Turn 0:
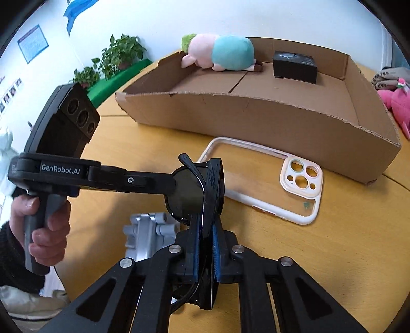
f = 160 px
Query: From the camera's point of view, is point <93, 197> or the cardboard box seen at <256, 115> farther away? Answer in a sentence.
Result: Given the cardboard box seen at <256, 115> and point <93, 197>, the farther one from the lens is point <93, 197>.
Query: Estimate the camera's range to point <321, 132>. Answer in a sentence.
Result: The depth of point <321, 132> is 108 millimeters.
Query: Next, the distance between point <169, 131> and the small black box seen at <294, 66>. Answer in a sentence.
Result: The direct distance between point <169, 131> and the small black box seen at <294, 66> works out to 296 millimeters.
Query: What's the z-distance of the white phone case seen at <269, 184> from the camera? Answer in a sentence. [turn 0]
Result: The distance from the camera to the white phone case seen at <269, 184> comes out to 161 millimeters.
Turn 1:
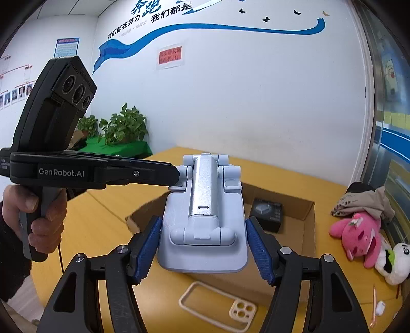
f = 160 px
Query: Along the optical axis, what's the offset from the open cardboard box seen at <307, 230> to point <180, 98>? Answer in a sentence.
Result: Point <180, 98> is farther from the camera than the open cardboard box seen at <307, 230> by 636 millimeters.
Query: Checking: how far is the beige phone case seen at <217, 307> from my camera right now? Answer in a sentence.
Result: The beige phone case seen at <217, 307> is at a depth of 234 millimeters.
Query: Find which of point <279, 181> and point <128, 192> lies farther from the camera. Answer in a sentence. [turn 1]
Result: Comparing how far point <279, 181> and point <128, 192> are from the camera, the farther is point <279, 181>.
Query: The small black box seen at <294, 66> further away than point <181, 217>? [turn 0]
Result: yep
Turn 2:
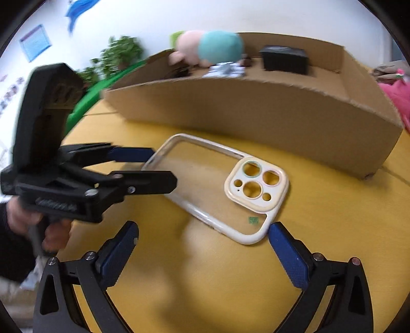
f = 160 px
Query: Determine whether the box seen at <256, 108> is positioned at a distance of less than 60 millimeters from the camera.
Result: nope
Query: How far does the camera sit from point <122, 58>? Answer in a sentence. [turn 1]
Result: From the lens, point <122, 58> is about 1072 millimeters away.
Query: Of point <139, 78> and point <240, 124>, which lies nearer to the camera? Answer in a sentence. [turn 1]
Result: Between point <139, 78> and point <240, 124>, the lens is nearest to point <240, 124>.
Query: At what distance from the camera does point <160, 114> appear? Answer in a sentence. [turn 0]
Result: The camera is separated from point <160, 114> by 224 millimeters.
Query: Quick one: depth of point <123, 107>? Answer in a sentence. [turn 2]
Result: Relative to the camera, point <123, 107> sits at a depth of 250 millimeters.
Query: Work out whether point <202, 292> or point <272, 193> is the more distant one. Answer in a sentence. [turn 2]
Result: Comparing point <272, 193> and point <202, 292>, the more distant object is point <272, 193>.
